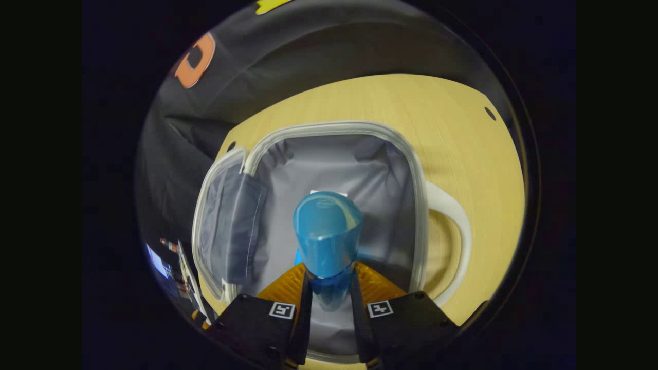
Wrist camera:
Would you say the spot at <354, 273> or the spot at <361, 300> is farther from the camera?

The spot at <354, 273>.

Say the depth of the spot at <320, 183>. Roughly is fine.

253 mm.

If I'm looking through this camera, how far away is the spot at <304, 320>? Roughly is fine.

63 mm.

